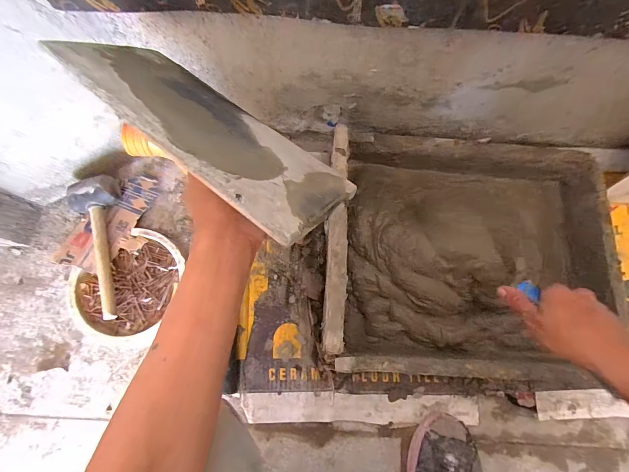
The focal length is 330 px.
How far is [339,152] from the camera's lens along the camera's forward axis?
19.79 inches

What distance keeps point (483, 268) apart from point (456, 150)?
0.207 meters

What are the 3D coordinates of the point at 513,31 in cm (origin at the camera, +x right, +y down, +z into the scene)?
(24.0, -24.7, 39.3)

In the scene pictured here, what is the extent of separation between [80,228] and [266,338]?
1.336ft

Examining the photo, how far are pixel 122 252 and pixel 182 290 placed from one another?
38.2cm

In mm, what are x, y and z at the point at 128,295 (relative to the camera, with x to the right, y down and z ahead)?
(-329, 105, 578)

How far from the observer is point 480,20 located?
0.376 meters

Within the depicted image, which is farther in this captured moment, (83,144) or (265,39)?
(83,144)

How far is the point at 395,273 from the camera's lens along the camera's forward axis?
53.8cm

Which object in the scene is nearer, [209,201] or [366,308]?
[209,201]

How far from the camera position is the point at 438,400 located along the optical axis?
0.546 meters

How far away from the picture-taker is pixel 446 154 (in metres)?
0.560

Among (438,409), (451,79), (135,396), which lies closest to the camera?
(135,396)

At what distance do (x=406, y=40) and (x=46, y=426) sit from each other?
0.802 meters

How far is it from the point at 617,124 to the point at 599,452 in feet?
1.859

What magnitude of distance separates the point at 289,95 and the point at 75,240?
0.474m

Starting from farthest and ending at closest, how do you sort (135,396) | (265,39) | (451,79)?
(451,79) > (265,39) > (135,396)

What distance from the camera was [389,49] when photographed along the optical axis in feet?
1.445

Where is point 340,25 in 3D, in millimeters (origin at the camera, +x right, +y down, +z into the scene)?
(33, -260, 403)

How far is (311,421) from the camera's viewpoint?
0.536 m

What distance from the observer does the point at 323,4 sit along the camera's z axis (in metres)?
0.372

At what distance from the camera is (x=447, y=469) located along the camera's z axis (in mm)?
488

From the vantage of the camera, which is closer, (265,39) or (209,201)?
(209,201)
